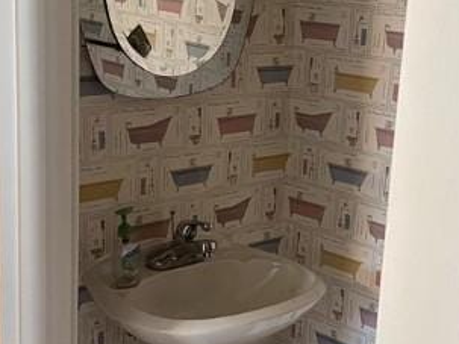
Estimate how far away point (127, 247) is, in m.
1.960
